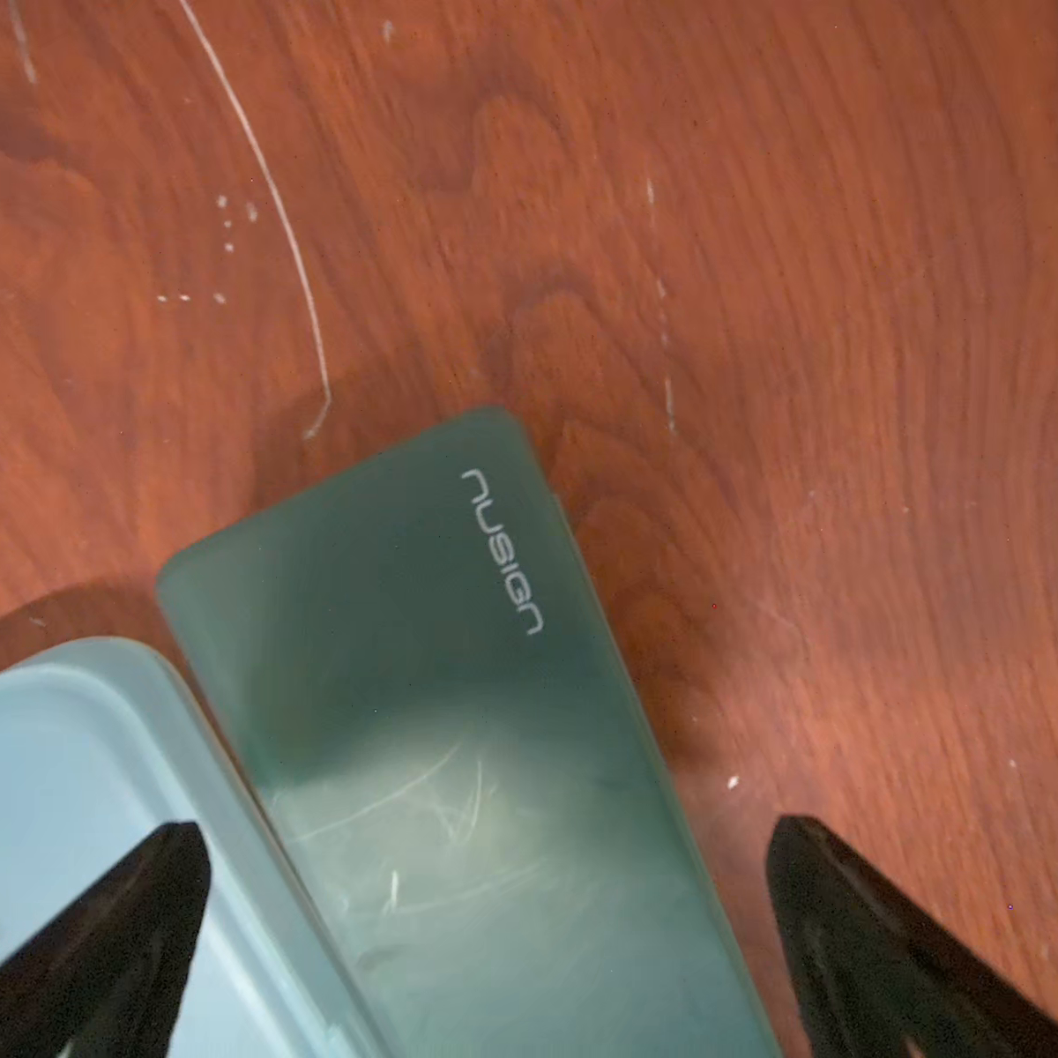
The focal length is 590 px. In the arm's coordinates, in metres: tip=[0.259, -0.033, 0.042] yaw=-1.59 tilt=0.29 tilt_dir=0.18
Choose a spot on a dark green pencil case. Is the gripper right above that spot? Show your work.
Dark green pencil case: pixel (450, 713)
Spot straight below the gripper: (507, 851)
Gap right in the picture ≈ -0.009 m
Gap up in the picture ≈ 0.022 m
Picture right, in the arm's axes = (cos(yaw), sin(yaw)) = (cos(-1.59), sin(-1.59)) = (-0.019, -1.000)
Picture up, in the arm's axes = (-sin(yaw), cos(yaw)) = (1.000, -0.019)
Move = gap right × picture right + gap up × picture up = -0.009 × (-0.019, -1.000) + 0.022 × (1.000, -0.019) = (0.022, 0.009) m
Target = tip + move = (0.259, -0.033) + (0.022, 0.009) = (0.281, -0.024) m
Length of the move = √(0.022² + 0.009²) = 0.024 m
Lined up (within 0.02 m)? 0.024 ≥ 0.02, so no
